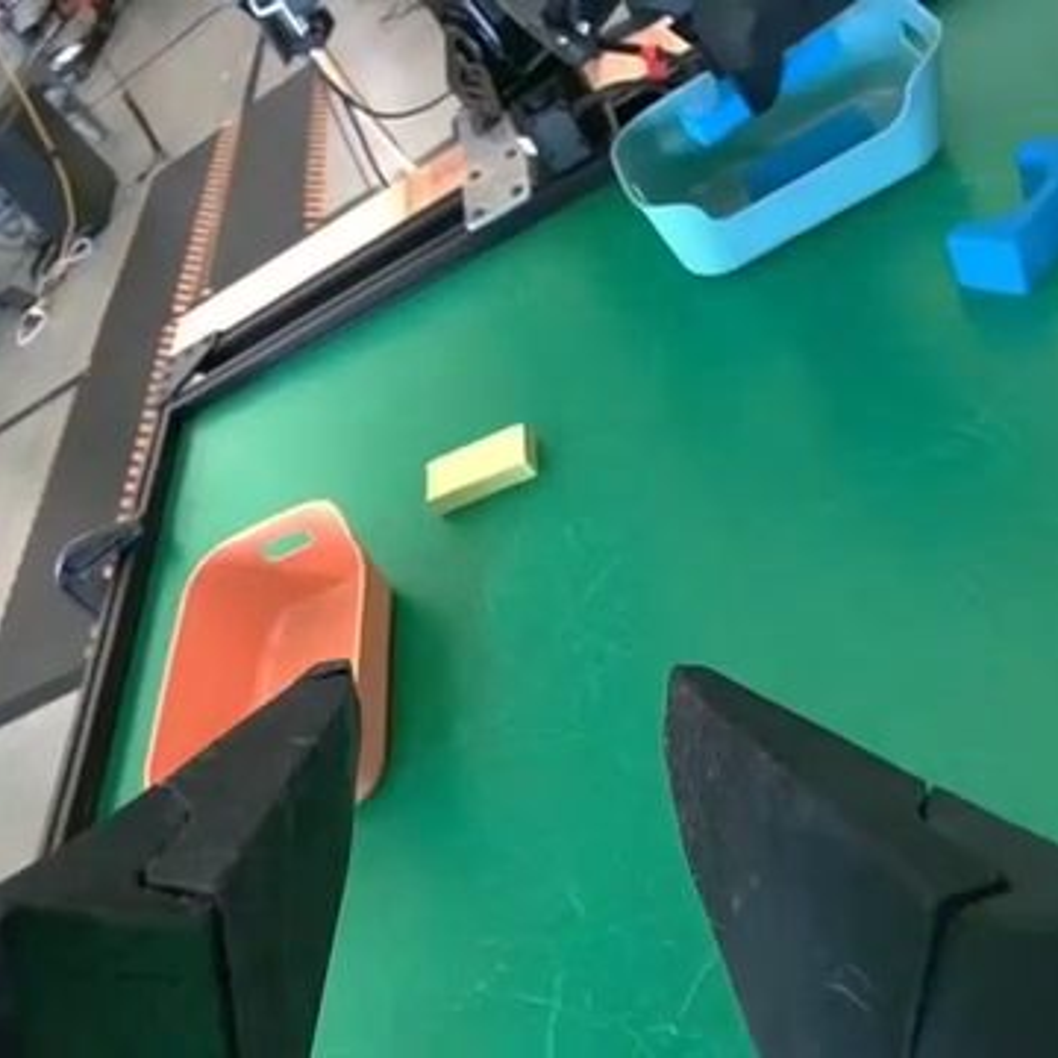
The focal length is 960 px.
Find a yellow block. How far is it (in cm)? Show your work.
Pixel: (483, 468)
Edge pixels: (426, 491), (532, 447)
Size in pixels = √((532 − 426)² + (491 − 447)²) = 115 px
Actual size ≈ 6.3 cm
Depth = focal length × actual size ÷ size in pixels = 960 × 6.3 ÷ 115 = 52.6 cm
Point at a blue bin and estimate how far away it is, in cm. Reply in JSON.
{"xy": [847, 145], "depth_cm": 49.0}
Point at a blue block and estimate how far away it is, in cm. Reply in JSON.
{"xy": [1003, 248], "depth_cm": 38.2}
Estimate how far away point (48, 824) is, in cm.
54.5
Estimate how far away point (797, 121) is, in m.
0.530
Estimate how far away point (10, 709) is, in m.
2.492
